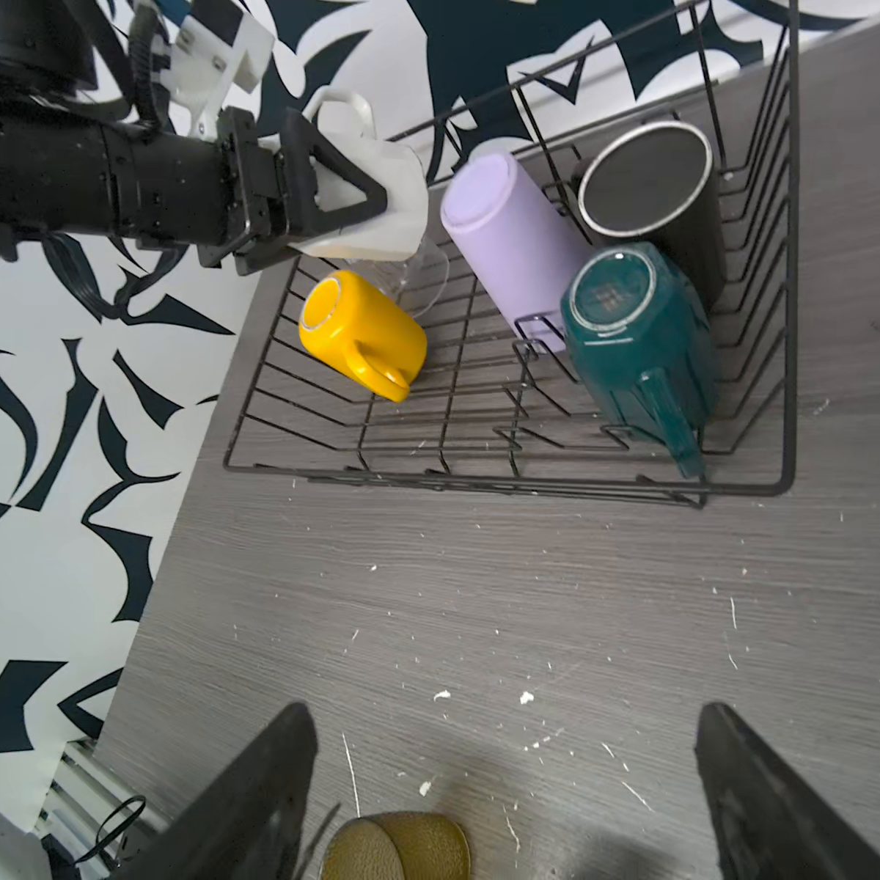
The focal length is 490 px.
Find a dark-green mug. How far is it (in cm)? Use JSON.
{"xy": [634, 313], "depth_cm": 24.8}
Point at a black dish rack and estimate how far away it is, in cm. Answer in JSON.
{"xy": [497, 426], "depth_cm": 44.7}
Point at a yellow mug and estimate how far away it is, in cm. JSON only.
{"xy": [360, 334], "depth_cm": 42.8}
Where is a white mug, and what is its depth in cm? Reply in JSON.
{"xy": [385, 236], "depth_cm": 36.8}
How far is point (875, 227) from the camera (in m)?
0.34
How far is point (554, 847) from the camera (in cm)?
31.3
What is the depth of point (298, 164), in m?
0.29
